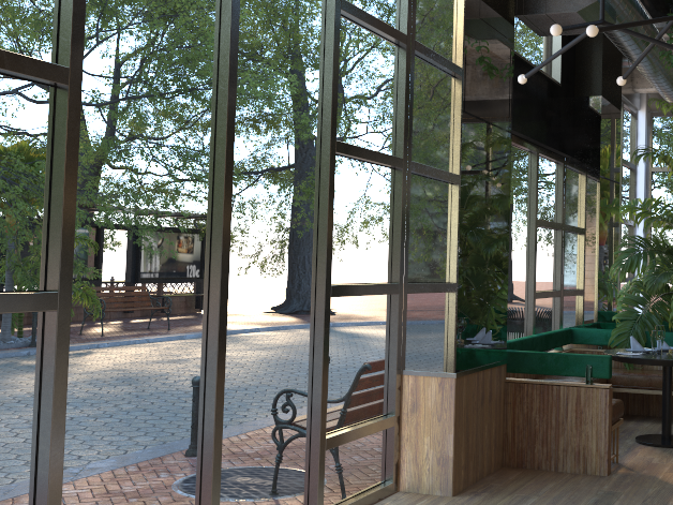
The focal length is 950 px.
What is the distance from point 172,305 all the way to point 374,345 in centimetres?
200

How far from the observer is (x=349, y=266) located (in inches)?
225

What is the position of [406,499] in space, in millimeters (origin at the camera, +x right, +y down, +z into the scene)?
(446, 1541, 6032)

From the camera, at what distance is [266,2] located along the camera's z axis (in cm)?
487

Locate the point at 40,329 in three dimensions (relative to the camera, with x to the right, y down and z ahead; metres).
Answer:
(-1.04, 0.27, 3.67)

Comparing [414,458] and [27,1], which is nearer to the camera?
[27,1]

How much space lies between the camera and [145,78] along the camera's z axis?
4111mm

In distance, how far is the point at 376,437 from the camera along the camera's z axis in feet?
20.0

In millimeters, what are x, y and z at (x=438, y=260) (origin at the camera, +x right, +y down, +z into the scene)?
(659, 49, 6149)

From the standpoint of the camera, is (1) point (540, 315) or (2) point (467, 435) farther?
(1) point (540, 315)

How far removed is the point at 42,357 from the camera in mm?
3683

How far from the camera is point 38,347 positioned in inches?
144

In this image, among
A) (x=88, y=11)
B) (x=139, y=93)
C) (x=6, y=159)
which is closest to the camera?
(x=6, y=159)

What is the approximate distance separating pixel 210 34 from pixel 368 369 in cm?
240

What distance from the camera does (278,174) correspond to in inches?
197

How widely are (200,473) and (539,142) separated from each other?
17.1 feet

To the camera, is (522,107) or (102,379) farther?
(522,107)

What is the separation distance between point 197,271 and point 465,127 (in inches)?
94.2

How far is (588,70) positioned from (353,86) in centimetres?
479

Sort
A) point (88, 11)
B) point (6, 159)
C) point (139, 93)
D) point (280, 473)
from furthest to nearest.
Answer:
point (280, 473), point (139, 93), point (88, 11), point (6, 159)

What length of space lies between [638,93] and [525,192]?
5.35m

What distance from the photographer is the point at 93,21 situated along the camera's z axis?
12.6ft

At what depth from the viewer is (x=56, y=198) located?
3674 millimetres
